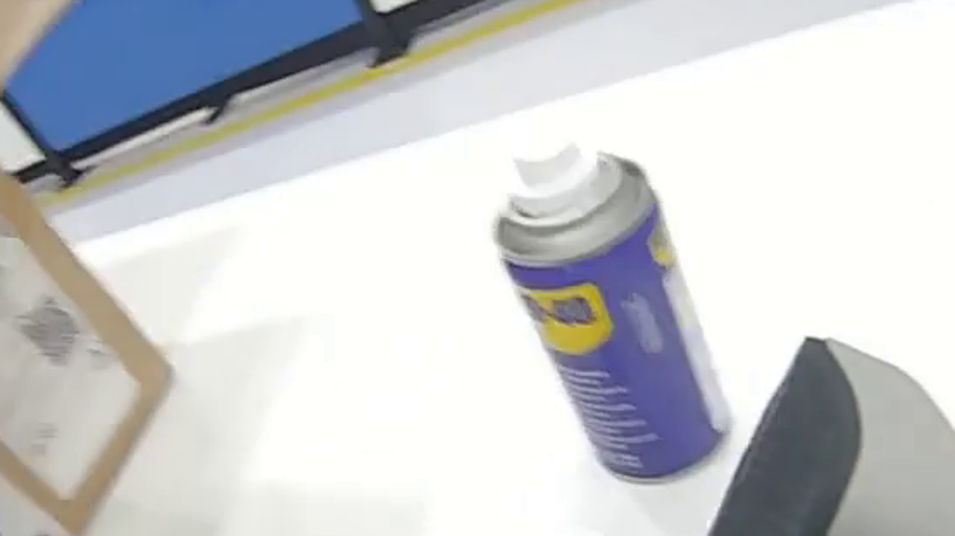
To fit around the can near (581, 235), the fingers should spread 1.6 in.
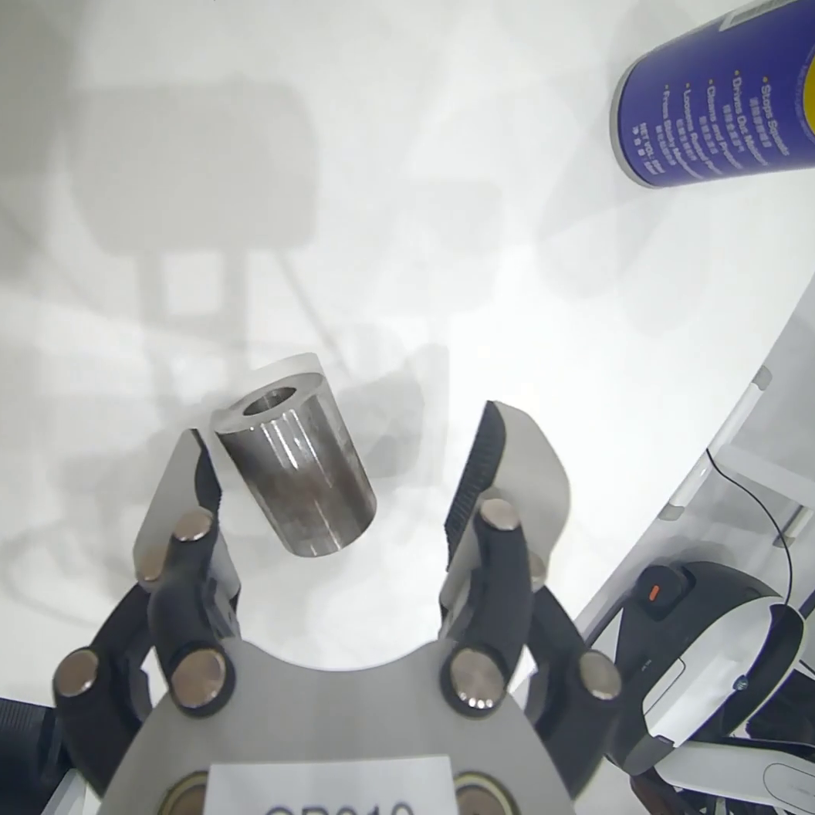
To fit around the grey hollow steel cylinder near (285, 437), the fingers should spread 1.3 in.
